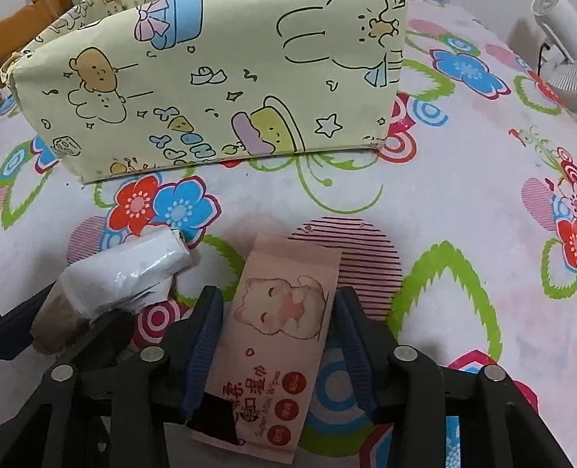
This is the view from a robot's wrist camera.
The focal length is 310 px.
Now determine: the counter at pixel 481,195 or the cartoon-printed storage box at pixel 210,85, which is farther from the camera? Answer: the counter
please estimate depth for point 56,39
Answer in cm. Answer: about 8.4 cm
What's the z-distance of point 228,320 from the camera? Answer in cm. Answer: about 11.7 cm
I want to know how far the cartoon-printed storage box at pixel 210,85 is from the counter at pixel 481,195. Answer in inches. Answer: about 6.0 in
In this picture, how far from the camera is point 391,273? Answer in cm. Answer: about 13.3 cm
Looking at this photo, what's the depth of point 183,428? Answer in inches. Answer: about 4.0 in
